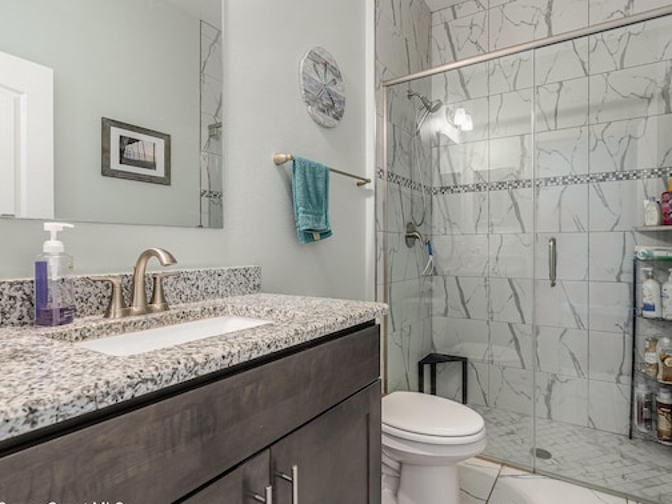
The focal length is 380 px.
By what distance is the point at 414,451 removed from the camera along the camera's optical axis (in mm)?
1383

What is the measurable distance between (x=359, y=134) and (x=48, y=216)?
1467mm

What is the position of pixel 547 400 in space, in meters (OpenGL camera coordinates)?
(1.16, -0.81, -2.00)

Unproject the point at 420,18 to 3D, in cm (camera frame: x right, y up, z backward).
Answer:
(60, 163, -262)

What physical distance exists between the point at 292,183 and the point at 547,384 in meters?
1.73

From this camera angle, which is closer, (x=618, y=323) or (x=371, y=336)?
(x=371, y=336)

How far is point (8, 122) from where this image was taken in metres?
0.89

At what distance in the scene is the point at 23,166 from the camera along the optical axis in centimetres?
91

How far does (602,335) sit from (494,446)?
2.73 feet

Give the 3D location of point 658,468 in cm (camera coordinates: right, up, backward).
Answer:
(151, -102, -167)

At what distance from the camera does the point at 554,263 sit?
1.99 m

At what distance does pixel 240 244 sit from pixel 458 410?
1075 millimetres

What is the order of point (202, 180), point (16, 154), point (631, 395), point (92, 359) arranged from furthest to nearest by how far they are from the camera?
point (631, 395), point (202, 180), point (16, 154), point (92, 359)

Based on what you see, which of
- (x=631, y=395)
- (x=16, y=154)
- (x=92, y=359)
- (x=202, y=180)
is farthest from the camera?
(x=631, y=395)

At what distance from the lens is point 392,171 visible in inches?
86.7

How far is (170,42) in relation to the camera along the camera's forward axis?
3.92 feet

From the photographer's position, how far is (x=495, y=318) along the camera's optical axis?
2184 millimetres

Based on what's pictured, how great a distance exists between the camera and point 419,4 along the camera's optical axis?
258cm

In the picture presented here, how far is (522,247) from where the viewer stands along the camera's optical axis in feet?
6.75

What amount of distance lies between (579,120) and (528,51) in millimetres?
480

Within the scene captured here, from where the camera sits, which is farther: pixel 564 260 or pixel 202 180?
pixel 564 260

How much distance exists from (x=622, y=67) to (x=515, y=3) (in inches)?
36.5

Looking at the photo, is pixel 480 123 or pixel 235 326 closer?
pixel 235 326
